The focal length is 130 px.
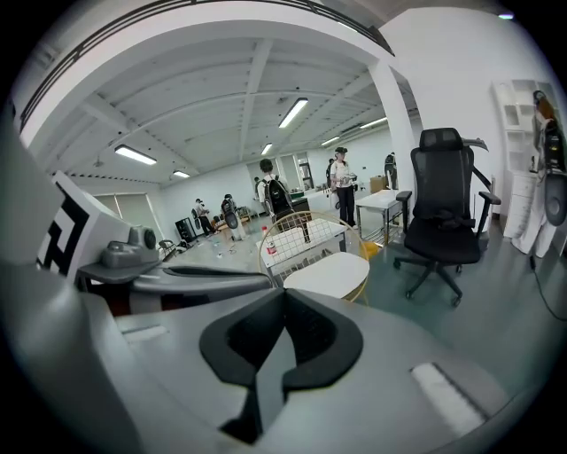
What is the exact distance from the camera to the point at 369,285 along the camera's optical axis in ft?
2.99

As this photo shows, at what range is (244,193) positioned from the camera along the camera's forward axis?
4.88 m

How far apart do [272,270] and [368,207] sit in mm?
1261

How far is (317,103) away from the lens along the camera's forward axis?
2346 millimetres

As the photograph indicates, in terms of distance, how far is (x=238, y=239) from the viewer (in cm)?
368.2

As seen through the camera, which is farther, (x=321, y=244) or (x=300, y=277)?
(x=321, y=244)

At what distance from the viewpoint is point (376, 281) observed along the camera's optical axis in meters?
0.92

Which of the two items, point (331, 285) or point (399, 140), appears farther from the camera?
point (399, 140)

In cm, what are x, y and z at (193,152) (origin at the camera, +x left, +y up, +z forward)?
(256.9, 197.4, 299.0)

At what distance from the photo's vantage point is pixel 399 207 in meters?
1.22

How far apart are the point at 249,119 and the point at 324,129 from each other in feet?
10.13

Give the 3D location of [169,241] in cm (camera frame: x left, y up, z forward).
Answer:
(408.4, -63.3, 376.6)

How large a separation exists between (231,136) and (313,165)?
3.09 metres

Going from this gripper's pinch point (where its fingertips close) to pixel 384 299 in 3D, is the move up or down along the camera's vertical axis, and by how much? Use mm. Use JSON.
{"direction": "down", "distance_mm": 484}

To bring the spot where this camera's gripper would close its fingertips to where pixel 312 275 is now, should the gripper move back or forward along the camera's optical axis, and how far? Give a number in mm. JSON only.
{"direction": "forward", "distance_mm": 511}

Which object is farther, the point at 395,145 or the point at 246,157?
the point at 246,157

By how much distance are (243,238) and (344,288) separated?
358.7 centimetres

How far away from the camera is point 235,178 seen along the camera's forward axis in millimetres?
4676

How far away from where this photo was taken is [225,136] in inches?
112.84

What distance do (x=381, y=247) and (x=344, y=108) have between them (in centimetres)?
352.7

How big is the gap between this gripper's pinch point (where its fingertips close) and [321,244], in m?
0.86

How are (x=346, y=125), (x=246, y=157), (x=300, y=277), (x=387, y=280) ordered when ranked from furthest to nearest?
(x=246, y=157)
(x=346, y=125)
(x=387, y=280)
(x=300, y=277)

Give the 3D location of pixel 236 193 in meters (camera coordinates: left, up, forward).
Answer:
(1.872, 1.125, 4.798)

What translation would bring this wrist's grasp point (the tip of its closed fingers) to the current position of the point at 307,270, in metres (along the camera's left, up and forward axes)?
(-0.117, -0.192, 0.556)

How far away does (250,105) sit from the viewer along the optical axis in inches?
69.68

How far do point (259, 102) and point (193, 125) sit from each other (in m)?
1.31

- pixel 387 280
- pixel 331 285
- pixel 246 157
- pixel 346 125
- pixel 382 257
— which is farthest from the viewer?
pixel 246 157
